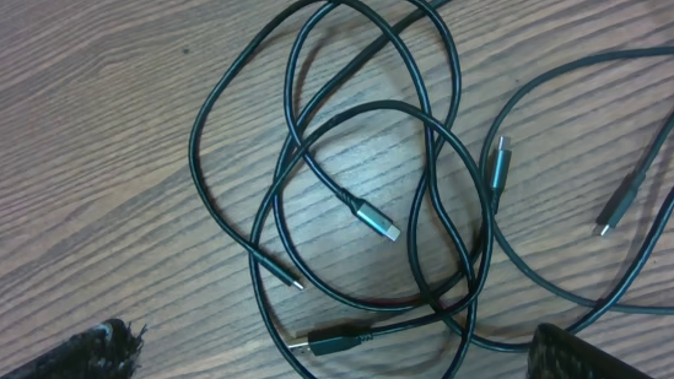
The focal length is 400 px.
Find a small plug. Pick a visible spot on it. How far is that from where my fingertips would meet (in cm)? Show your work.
Where the fingertips would meet: pixel (336, 342), depth ≈ 9.5 cm
Small plug: pixel (624, 196), depth ≈ 21.6 cm
Ahead = object depth - fingertip depth = 21.6 - 9.5 = 12.1 cm
Right of the fingertips ≈ 15.7 cm
Down from the fingertips ≈ -3.5 cm
Distance = √(ahead² + right² + down²) = √(12.1² + 15.7² + (-3.5)²) = 20.1 cm
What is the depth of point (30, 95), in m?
0.268
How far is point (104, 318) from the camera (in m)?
0.254
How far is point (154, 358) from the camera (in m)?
0.249
